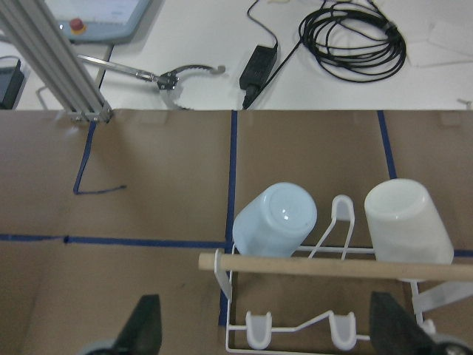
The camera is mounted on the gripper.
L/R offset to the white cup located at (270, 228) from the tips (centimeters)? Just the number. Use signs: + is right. +1.7
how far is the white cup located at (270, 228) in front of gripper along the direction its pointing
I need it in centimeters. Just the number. 15.5
